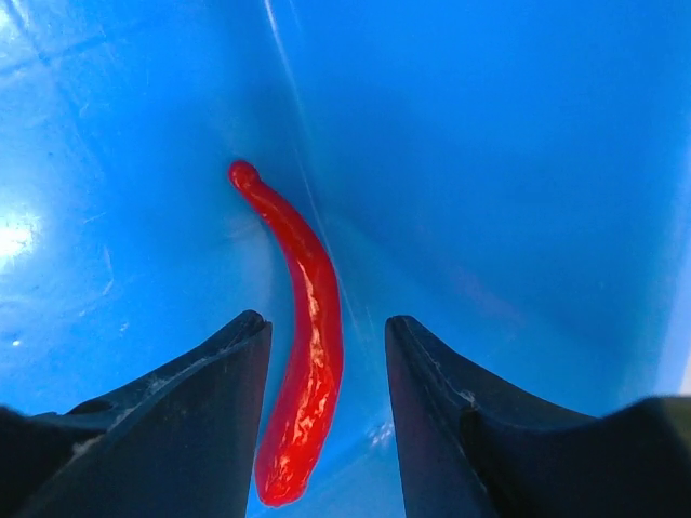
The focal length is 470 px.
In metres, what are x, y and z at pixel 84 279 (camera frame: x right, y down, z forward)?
(-0.090, 0.007, 0.158)

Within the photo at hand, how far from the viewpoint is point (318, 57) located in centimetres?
14.7

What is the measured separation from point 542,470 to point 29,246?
0.157m

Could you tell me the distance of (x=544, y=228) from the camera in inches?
4.15

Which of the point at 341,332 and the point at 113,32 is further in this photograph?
the point at 341,332

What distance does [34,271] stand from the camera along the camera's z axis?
14.9cm

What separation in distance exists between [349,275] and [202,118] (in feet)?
0.291

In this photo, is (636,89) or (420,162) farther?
(420,162)

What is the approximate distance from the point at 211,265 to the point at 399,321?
86mm

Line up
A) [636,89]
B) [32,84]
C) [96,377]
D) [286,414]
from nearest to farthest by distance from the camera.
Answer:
[636,89] < [32,84] < [96,377] < [286,414]

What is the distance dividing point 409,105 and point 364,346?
14.1 centimetres

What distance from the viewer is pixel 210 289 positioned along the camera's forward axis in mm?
184

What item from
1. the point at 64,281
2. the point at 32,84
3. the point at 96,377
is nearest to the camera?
the point at 32,84

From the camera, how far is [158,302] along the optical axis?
0.575 feet

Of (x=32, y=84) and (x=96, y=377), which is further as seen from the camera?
(x=96, y=377)

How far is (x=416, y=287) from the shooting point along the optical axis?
0.166 metres

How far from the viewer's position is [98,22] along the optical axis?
12.9 cm

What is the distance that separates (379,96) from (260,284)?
3.74 inches

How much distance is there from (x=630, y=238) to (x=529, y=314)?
0.039 metres

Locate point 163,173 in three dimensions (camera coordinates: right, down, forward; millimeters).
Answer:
(-61, -29, 156)

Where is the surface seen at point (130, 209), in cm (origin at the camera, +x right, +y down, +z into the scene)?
(-7.3, -1.7, 15.5)

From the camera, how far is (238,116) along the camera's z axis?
0.159 metres

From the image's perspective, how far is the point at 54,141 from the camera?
136 millimetres
